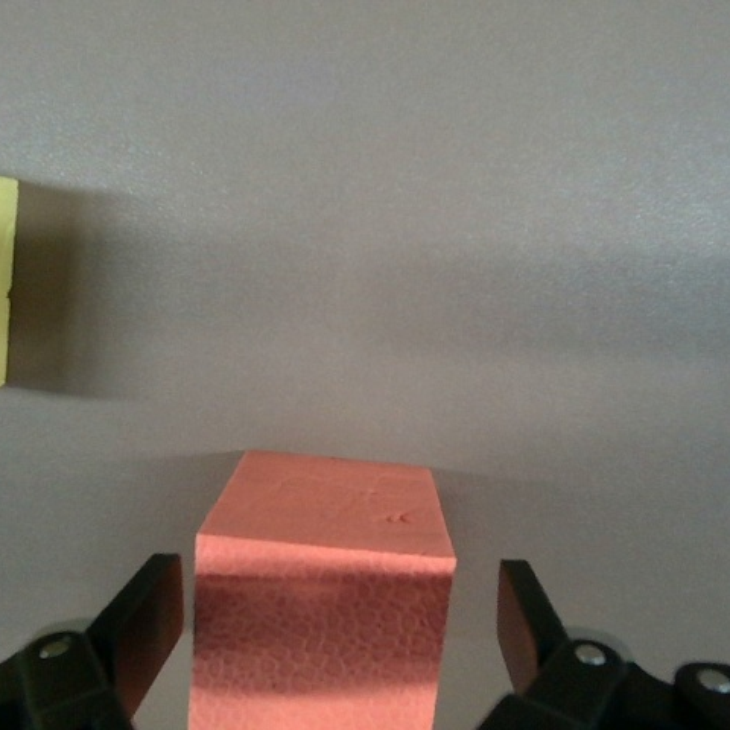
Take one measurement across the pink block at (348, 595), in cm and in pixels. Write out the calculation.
Real span ≈ 5.7 cm
Opposite edges: (196, 589), (447, 599)
Span in pixels = sqrt((447 - 196)^2 + (599 - 589)^2) = 251 px
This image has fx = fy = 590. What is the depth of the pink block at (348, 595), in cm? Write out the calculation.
Depth = focal length * real span / span in pixels = 590 * 5.7 / 251 = 13.4 cm
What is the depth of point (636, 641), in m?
0.21
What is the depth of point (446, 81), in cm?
17.0
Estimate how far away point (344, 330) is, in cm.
18.4
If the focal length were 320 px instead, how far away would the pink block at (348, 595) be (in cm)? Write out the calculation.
Depth = focal length * real span / span in pixels = 320 * 5.7 / 251 = 7.3 cm
